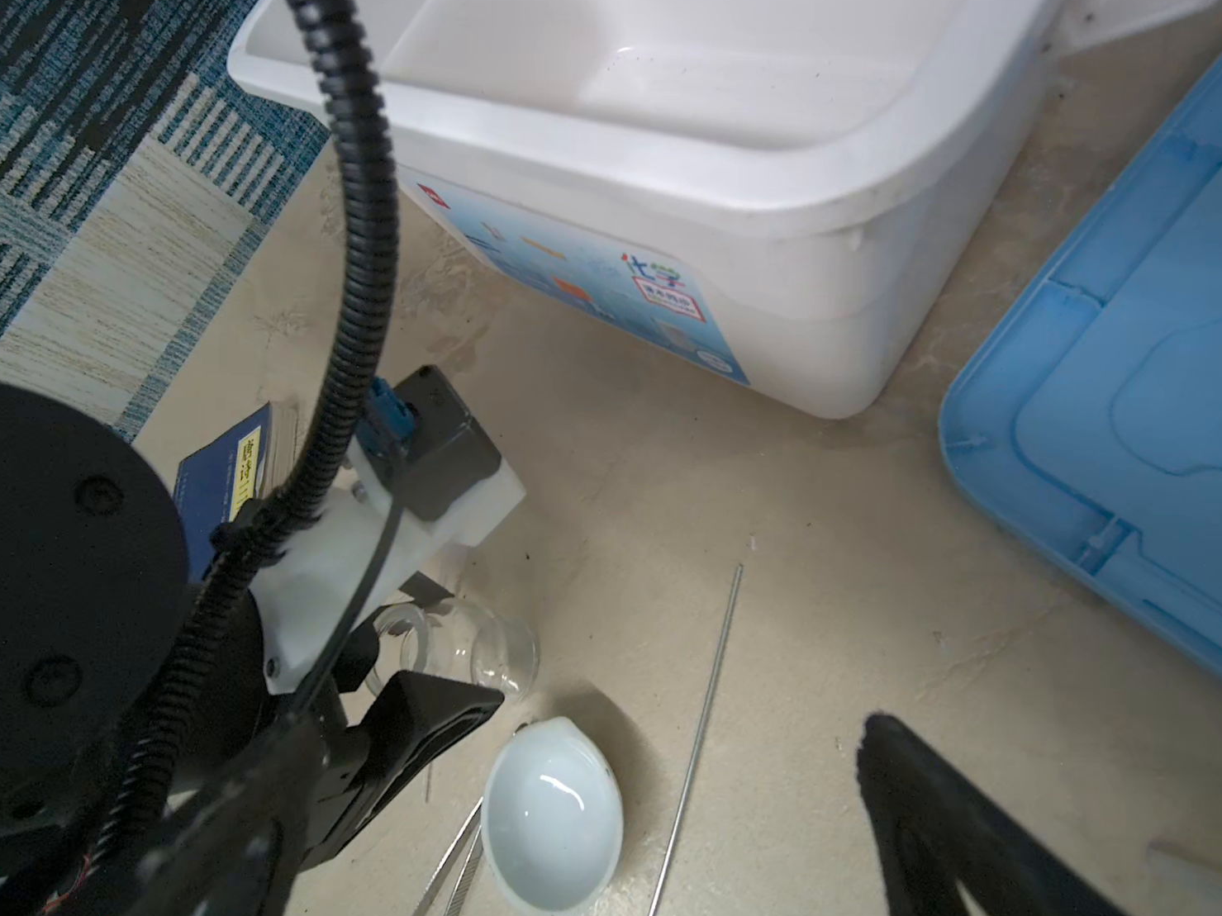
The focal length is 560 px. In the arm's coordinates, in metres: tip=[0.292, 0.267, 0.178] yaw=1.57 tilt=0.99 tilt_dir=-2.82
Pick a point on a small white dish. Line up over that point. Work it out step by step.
Small white dish: pixel (550, 799)
Going straight down, the gripper lands at: (757, 738)
Offset right in the image ≈ -0.088 m
Offset up in the image ≈ -0.023 m
Image right, in the arm's axes = (cos(yaw), sin(yaw)) = (cos(1.57), sin(1.57)) = (0.001, 1.000)
Image up, in the arm's axes = (-sin(yaw), cos(yaw)) = (-1.000, 0.001)
Move = offset right · image right + offset up · image up = -0.088 · (0.001, 1.000) + (-0.023) · (-1.000, 0.001) = (0.023, -0.088) m
New position = tip + move = (0.292, 0.267) + (0.023, -0.088) = (0.315, 0.179) m
Length of the move = √(0.023² + (-0.088)²) = 0.091 m
Lined up to begin with (within 0.02 m)? 0.091 ≥ 0.02, so no
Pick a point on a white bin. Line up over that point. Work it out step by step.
White bin: pixel (765, 214)
Going straight down, the gripper lands at: (757, 738)
Offset right in the image ≈ 0.044 m
Offset up in the image ≈ 0.085 m
Image right, in the arm's axes = (cos(yaw), sin(yaw)) = (cos(1.57), sin(1.57)) = (0.001, 1.000)
Image up, in the arm's axes = (-sin(yaw), cos(yaw)) = (-1.000, 0.001)
Move = offset right · image right + offset up · image up = 0.044 · (0.001, 1.000) + 0.085 · (-1.000, 0.001) = (-0.085, 0.044) m
New position = tip + move = (0.292, 0.267) + (-0.085, 0.044) = (0.207, 0.311) m
Length of the move = √((-0.085)² + 0.044²) = 0.096 m
Lined up to begin with (within 0.02 m)? 0.096 ≥ 0.02, so no
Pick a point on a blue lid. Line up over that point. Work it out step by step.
Blue lid: pixel (1167, 414)
Going straight down, the gripper lands at: (757, 738)
Offset right in the image ≈ 0.161 m
Offset up in the image ≈ 0.098 m
Image right, in the arm's axes = (cos(yaw), sin(yaw)) = (cos(1.57), sin(1.57)) = (0.001, 1.000)
Image up, in the arm's axes = (-sin(yaw), cos(yaw)) = (-1.000, 0.001)
Move = offset right · image right + offset up · image up = 0.161 · (0.001, 1.000) + 0.098 · (-1.000, 0.001) = (-0.098, 0.161) m
New position = tip + move = (0.292, 0.267) + (-0.098, 0.161) = (0.194, 0.428) m
Length of the move = √((-0.098)² + 0.161²) = 0.188 m
Lined up to begin with (within 0.02 m)? 0.188 ≥ 0.02, so no
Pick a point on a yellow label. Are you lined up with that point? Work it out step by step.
Yellow label: pixel (247, 455)
Going straight down, the gripper lands at: (757, 738)
Offset right in the image ≈ -0.348 m
Offset up in the image ≈ 0.177 m
Image right, in the arm's axes = (cos(yaw), sin(yaw)) = (cos(1.57), sin(1.57)) = (0.001, 1.000)
Image up, in the arm's axes = (-sin(yaw), cos(yaw)) = (-1.000, 0.001)
Move = offset right · image right + offset up · image up = -0.348 · (0.001, 1.000) + 0.177 · (-1.000, 0.001) = (-0.177, -0.348) m
New position = tip + move = (0.292, 0.267) + (-0.177, -0.348) = (0.115, -0.081) m
Length of the move = √((-0.177)² + (-0.348)²) = 0.390 m
Lined up (within 0.02 m)? 0.390 ≥ 0.02, so no
